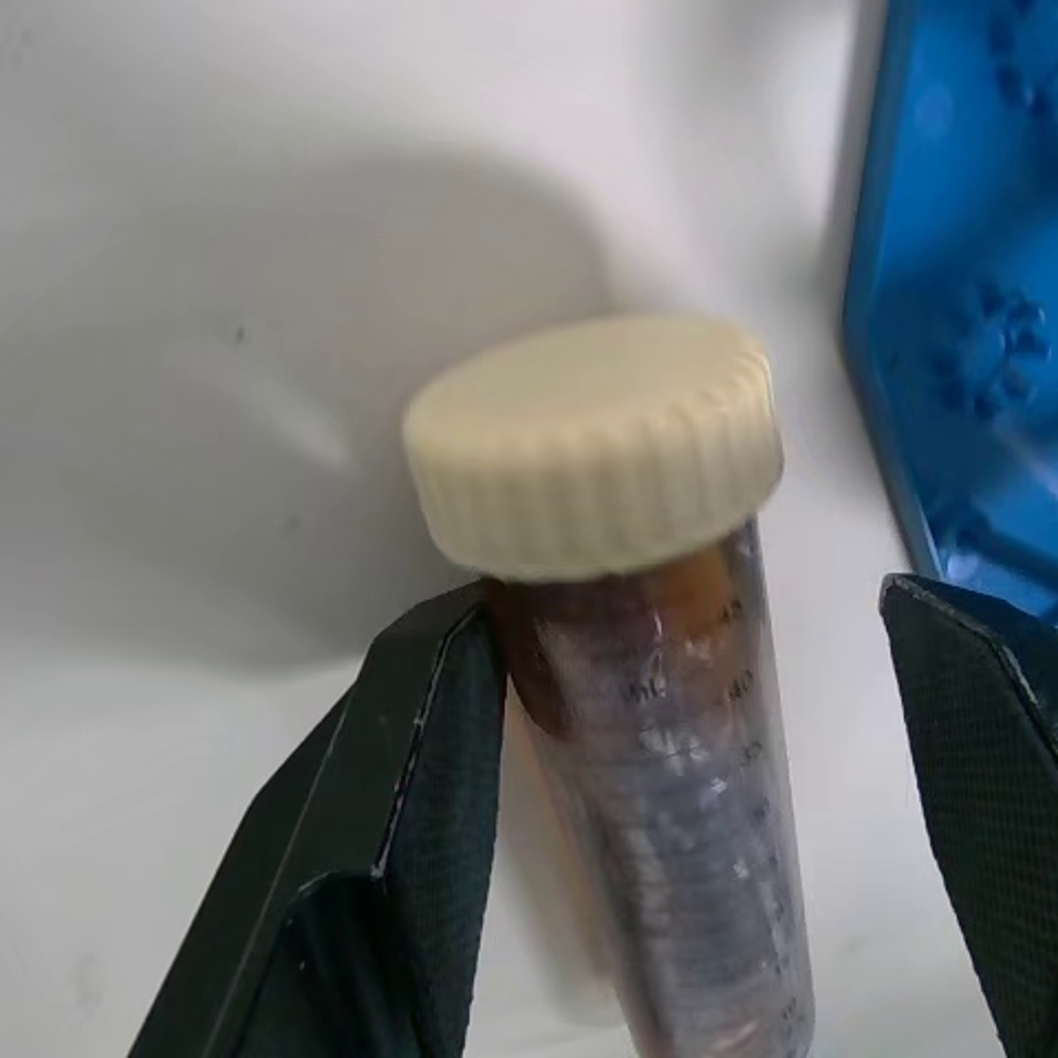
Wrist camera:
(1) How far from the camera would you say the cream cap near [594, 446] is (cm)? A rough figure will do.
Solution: 8 cm
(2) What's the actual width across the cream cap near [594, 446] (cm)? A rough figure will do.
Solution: 4 cm
